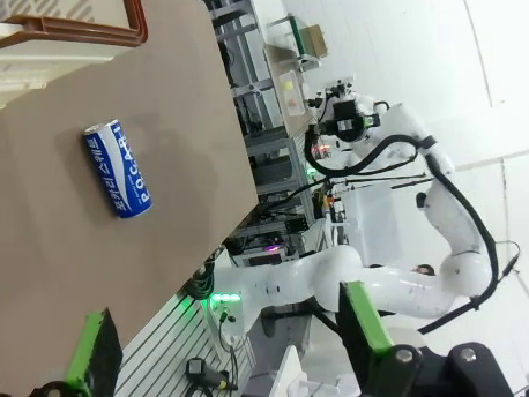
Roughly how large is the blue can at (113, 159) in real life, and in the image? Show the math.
Physical size ≈ 13.5 cm
Edges: (98, 124), (137, 215)
Size in pixels = sqrt((137 - 98)^2 + (215 - 124)^2) = 99 px
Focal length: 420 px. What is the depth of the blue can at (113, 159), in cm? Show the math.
Depth = focal length * physical size / size in pixels = 420 * 13.5 / 99 = 57.3 cm
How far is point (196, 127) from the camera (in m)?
0.904
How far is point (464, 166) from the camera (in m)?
3.744
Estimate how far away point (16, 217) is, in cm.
42.2
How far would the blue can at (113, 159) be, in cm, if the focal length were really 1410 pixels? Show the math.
Depth = focal length * physical size / size in pixels = 1410 * 13.5 / 99 = 192.3 cm
